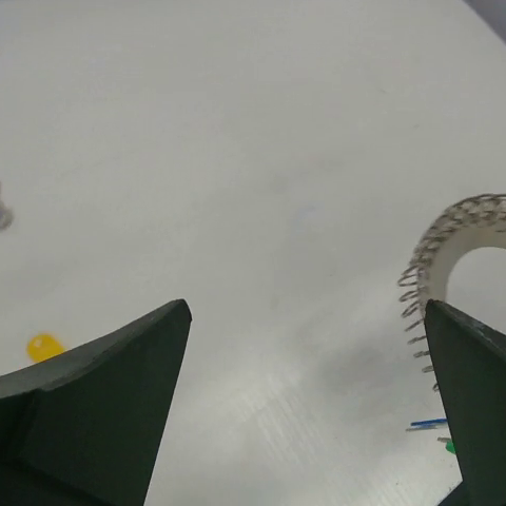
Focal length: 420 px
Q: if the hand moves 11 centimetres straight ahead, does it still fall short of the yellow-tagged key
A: no
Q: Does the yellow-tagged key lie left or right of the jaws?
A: left
